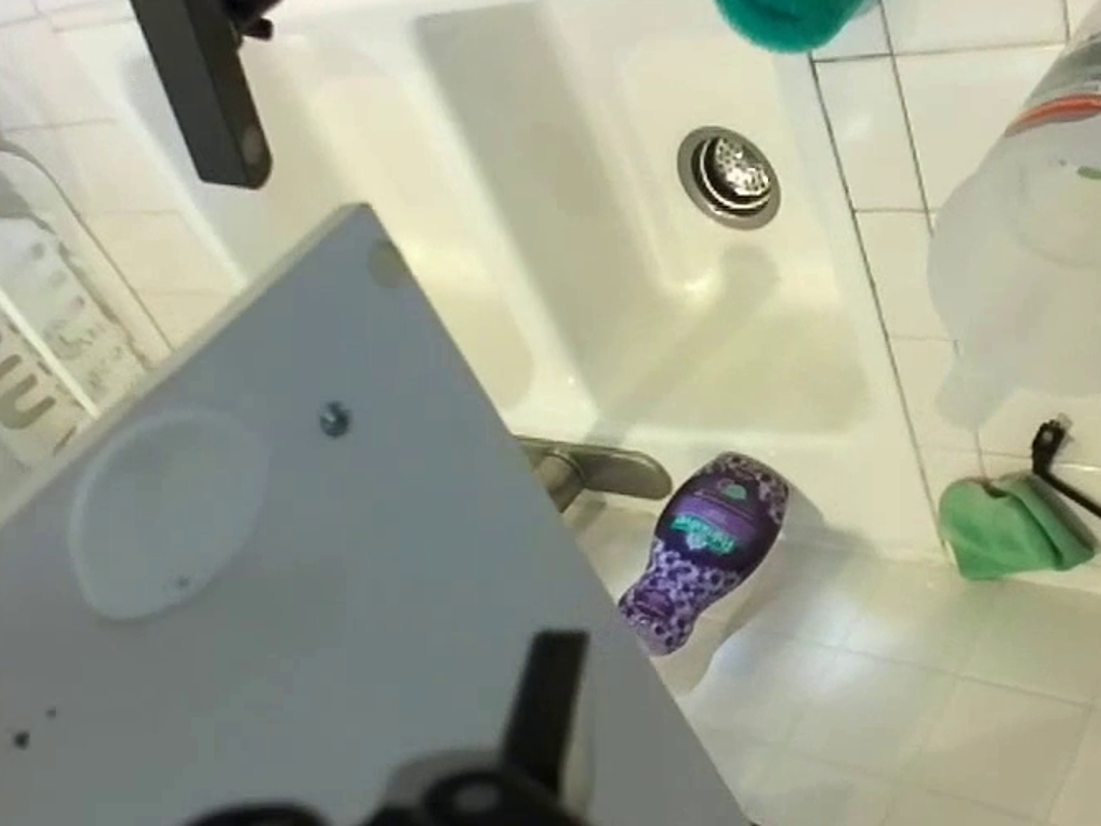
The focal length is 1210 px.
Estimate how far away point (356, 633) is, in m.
0.322
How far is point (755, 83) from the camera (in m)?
1.074
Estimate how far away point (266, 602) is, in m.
0.299
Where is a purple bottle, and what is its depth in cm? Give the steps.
Pixel: (722, 520)
Opposite edges: (661, 516), (739, 584)
Size in pixels = sqrt((739 - 661)^2 + (584 - 516)^2) = 103 px
Real size: about 9.3 cm
Distance from the camera = focal length * real size / size in pixels = 1210 * 9.3 / 103 = 109.3 cm
